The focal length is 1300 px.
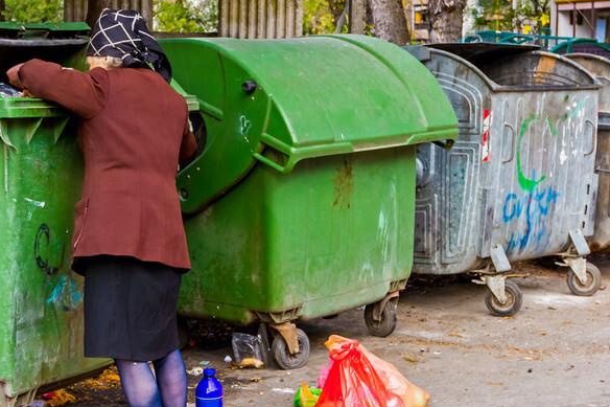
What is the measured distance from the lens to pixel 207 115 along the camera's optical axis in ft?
20.0

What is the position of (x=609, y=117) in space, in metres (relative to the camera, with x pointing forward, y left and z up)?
(8.55, -2.00, 0.56)

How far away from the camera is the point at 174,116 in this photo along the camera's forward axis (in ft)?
15.0

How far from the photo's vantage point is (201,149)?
6166mm

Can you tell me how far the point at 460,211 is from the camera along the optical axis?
24.2 feet

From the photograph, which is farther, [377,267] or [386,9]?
[386,9]

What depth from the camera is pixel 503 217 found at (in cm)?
761

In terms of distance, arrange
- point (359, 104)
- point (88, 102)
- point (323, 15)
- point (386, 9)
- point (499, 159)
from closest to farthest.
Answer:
point (88, 102) → point (359, 104) → point (499, 159) → point (386, 9) → point (323, 15)

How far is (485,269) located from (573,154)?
43.6 inches

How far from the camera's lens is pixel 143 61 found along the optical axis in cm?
453

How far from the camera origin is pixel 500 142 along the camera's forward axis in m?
7.52

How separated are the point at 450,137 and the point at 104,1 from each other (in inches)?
101

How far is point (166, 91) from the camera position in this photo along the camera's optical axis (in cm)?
455

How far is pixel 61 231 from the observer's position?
4650 millimetres

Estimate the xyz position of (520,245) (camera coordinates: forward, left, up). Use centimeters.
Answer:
(779, -129, -25)

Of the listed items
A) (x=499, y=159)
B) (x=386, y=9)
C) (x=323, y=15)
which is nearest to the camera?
(x=499, y=159)

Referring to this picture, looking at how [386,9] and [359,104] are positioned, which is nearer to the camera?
[359,104]

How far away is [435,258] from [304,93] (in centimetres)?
175

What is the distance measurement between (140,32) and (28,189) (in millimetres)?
667

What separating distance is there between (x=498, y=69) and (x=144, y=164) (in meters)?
4.89

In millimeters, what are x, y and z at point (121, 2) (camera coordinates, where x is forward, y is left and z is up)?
(8757, 1240, 1356)

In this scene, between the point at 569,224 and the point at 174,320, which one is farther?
the point at 569,224

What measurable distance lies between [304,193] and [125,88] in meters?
1.83
